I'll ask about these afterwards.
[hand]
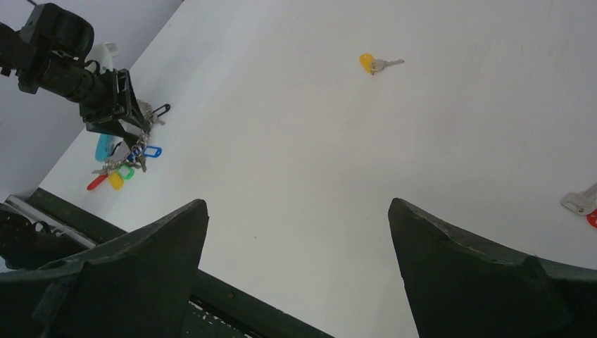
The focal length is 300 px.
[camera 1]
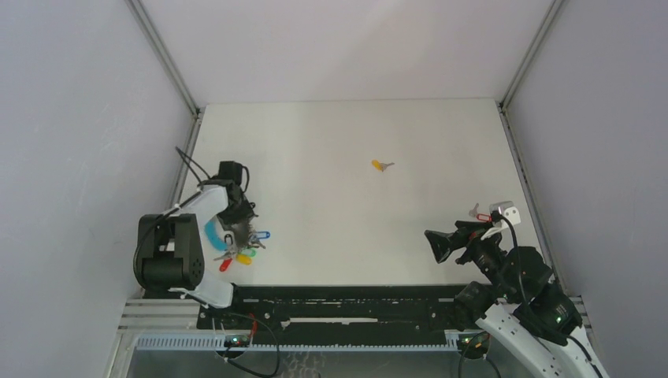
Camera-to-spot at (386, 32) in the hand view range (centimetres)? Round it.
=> around 52 cm
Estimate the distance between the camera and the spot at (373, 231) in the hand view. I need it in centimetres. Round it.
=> around 36 cm
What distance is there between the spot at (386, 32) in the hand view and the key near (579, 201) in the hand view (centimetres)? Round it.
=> around 37 cm
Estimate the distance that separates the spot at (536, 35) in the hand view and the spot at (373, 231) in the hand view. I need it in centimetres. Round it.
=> around 36 cm
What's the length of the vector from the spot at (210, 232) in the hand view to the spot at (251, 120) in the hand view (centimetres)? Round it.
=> around 20 cm
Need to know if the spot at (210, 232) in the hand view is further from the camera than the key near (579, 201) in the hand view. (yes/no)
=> yes
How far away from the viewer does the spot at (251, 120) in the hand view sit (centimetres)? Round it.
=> around 53 cm
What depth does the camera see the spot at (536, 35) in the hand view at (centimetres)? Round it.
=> around 42 cm
